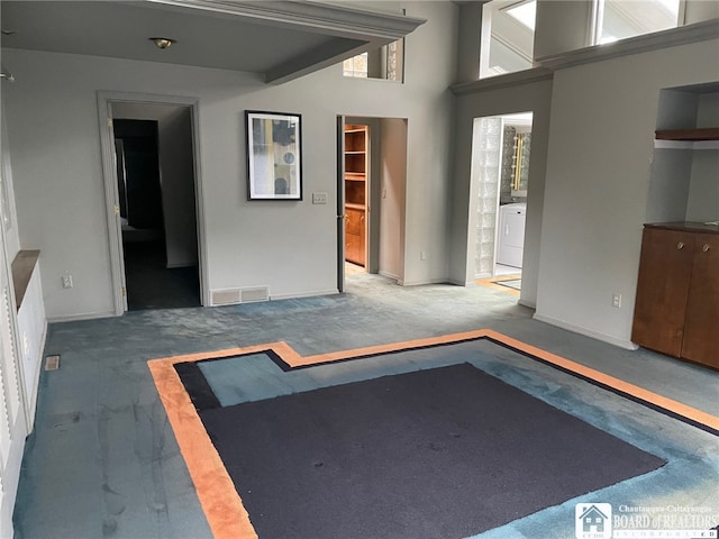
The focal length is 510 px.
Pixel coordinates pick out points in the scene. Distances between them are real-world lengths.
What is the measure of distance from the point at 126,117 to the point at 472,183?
4.80 meters

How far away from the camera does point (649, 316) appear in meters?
3.97

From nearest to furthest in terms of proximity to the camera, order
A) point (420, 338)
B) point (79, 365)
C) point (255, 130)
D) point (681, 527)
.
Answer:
1. point (681, 527)
2. point (79, 365)
3. point (420, 338)
4. point (255, 130)

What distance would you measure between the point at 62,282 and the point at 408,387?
3.38 metres

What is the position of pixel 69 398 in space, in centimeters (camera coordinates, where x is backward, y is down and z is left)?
(-311, 78, 176)

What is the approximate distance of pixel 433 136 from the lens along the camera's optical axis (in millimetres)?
6238

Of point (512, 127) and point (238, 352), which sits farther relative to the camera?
point (512, 127)

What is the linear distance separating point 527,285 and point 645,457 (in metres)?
3.06

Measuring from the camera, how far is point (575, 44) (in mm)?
4785

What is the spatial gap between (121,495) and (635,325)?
3.76 metres

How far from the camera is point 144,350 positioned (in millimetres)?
3955

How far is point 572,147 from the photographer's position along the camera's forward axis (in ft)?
14.7

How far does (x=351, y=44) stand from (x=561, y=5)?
250 cm

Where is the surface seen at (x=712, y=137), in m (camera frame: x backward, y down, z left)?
(-3.59, -0.93, -2.48)

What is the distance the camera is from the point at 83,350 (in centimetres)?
394

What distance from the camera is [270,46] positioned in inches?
159

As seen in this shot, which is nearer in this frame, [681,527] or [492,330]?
[681,527]

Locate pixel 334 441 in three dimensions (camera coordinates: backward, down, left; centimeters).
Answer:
(-264, 89, 13)

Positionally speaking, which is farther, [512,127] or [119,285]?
[512,127]

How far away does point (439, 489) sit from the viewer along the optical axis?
2260 millimetres

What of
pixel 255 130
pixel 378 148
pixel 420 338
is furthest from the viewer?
pixel 378 148

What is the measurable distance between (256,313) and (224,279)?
0.60 meters

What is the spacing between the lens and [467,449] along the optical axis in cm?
258
